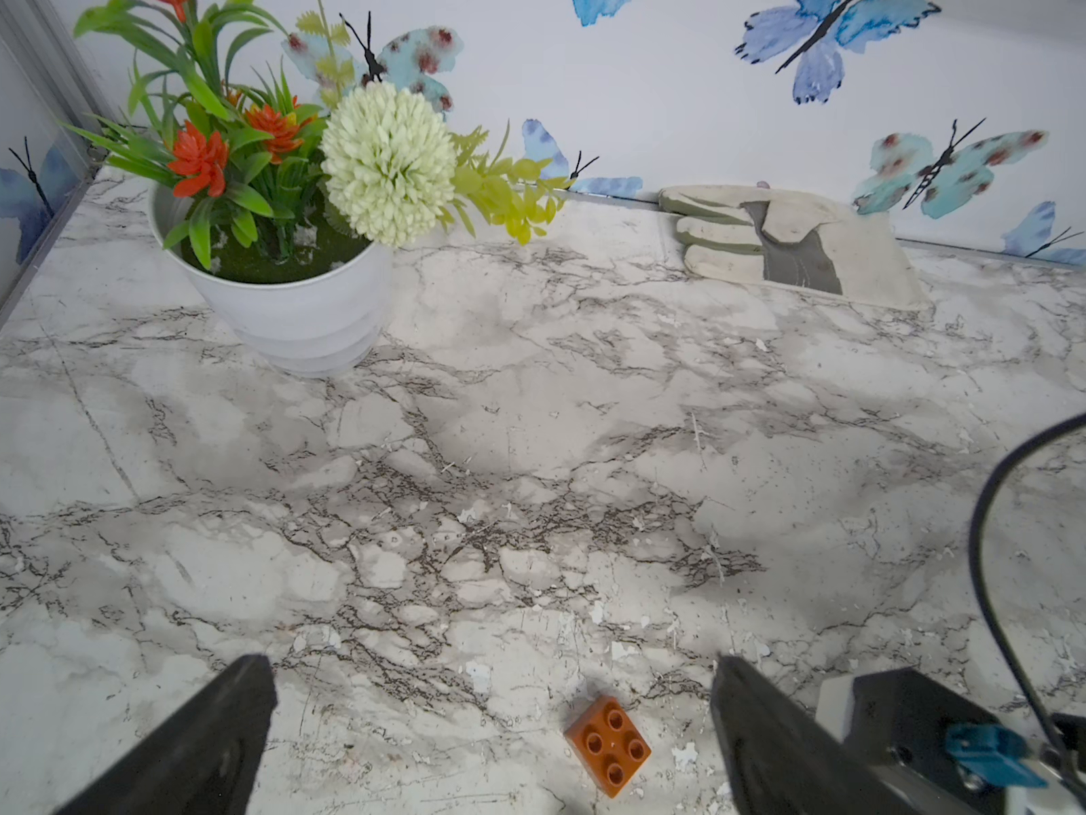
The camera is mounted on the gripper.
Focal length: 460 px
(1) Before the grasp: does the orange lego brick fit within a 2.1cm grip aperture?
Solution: No
